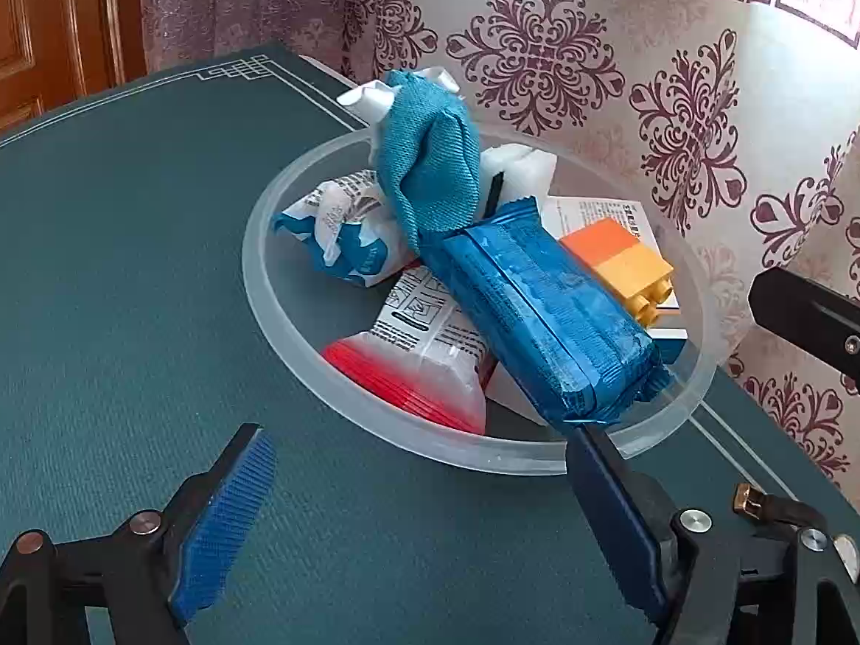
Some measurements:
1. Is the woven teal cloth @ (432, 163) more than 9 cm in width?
no
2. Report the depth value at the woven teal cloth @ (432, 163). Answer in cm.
16.0 cm
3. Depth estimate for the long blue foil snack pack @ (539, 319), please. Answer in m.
0.145 m
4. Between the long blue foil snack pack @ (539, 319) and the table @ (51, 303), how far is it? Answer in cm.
23.7 cm
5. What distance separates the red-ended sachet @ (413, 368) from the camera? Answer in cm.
16.0 cm
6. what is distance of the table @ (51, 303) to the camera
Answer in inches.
7.1 in
